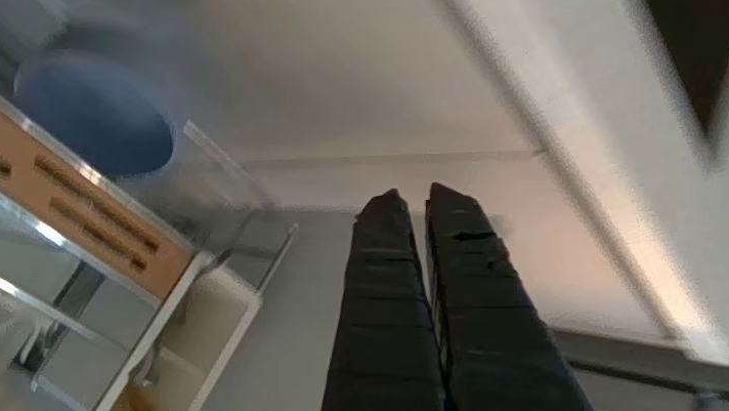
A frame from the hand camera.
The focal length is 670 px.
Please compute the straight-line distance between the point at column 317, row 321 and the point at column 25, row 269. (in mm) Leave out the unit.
231

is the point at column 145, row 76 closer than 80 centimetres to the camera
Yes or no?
yes

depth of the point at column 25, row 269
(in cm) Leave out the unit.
50.3

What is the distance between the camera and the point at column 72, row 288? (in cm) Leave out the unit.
52.2

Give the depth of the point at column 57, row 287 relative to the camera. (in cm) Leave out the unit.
51.9

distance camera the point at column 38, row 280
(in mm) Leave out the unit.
510

